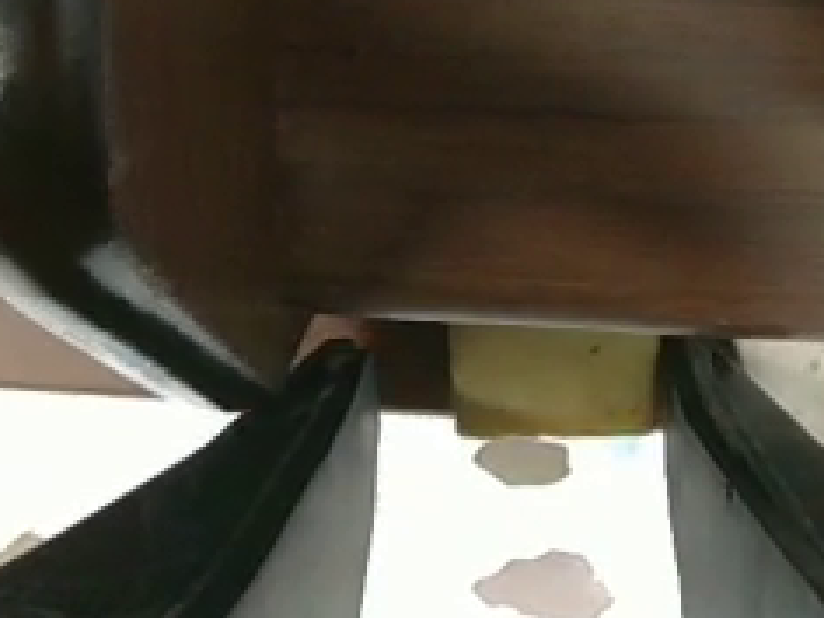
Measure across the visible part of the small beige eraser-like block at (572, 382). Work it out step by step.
Actual size ≈ 2.0 cm
Endpoints: (452, 382), (654, 382)
Size in pixels = 654 - 452 = 202 px
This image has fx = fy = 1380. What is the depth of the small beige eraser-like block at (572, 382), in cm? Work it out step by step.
Depth = focal length · actual size / size in pixels = 1380 · 2.0 / 202 = 13.7 cm
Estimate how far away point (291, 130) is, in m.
0.10
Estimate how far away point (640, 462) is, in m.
0.20
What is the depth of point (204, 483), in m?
0.10
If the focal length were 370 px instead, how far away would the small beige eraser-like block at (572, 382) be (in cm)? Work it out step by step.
Depth = focal length · actual size / size in pixels = 370 · 2.0 / 202 = 3.7 cm
